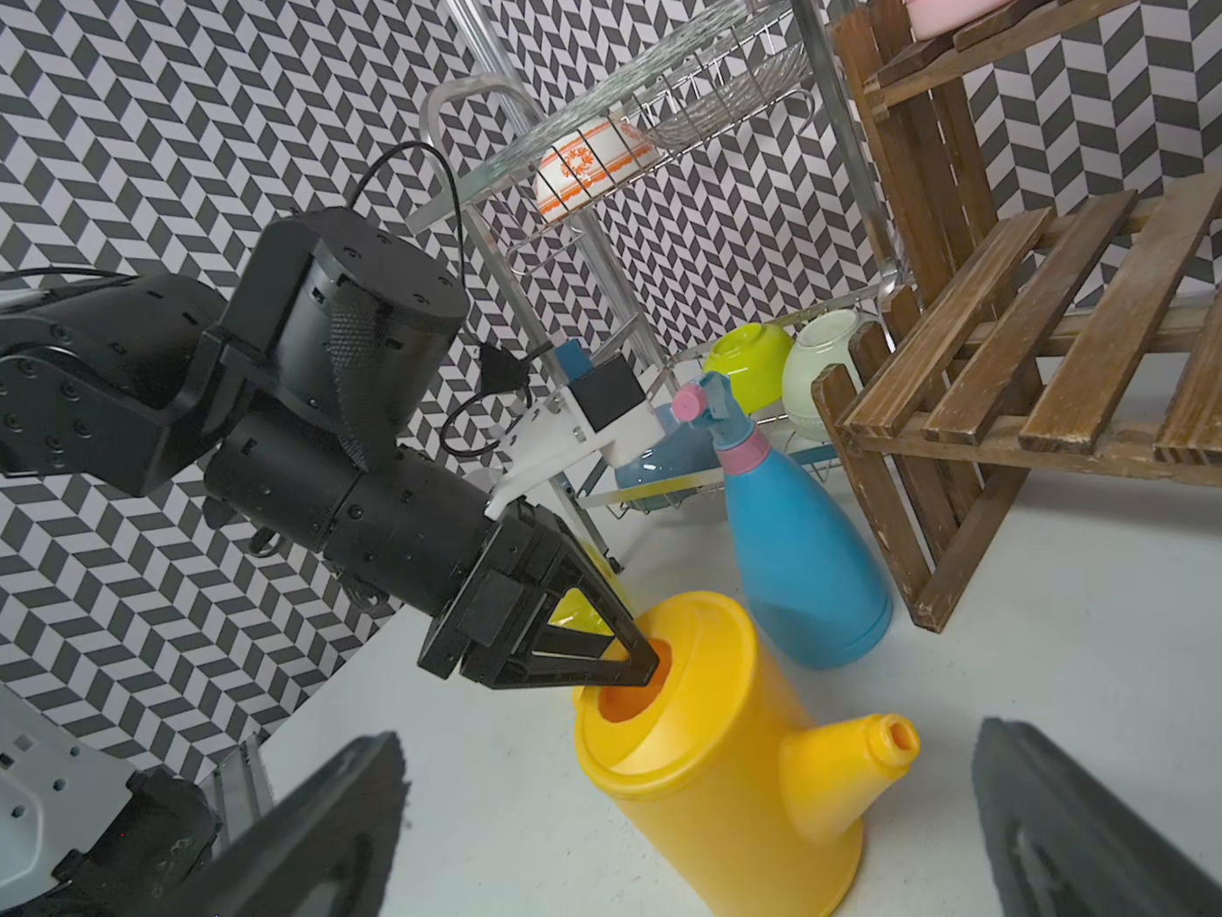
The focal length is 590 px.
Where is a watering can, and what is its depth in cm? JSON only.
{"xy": [746, 786], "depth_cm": 22.9}
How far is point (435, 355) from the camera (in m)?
0.236
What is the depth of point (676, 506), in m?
0.549
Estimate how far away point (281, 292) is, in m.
0.215
